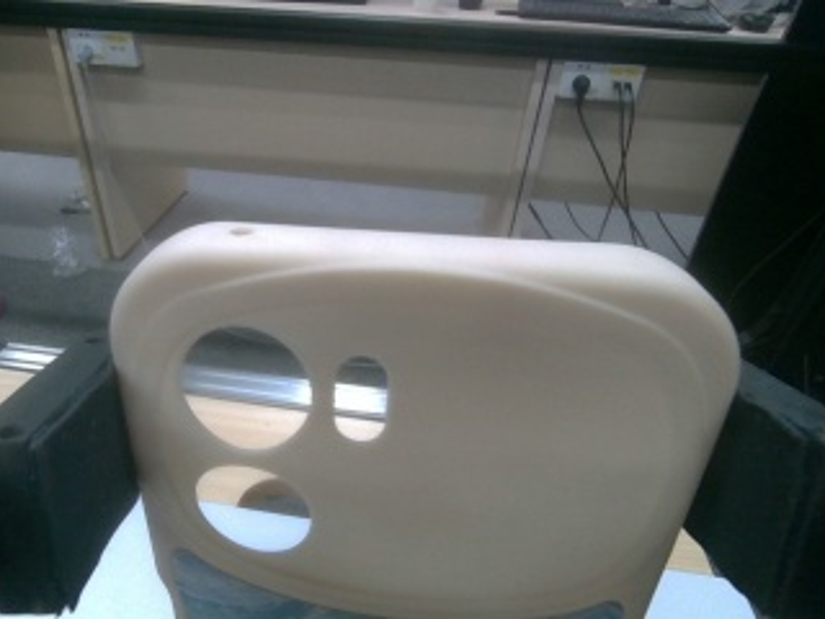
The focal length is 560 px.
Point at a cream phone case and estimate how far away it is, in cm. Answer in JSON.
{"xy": [421, 426], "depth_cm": 7.5}
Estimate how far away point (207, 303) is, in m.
0.072
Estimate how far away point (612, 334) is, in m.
0.068
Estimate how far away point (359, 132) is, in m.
1.462
